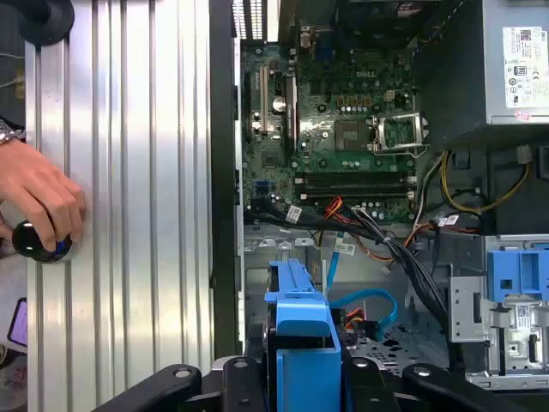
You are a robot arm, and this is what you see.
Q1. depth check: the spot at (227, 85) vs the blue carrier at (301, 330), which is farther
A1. The spot at (227, 85).

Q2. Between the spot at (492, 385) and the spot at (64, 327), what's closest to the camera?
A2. The spot at (492, 385).

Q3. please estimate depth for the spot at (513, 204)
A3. ~421 millimeters.

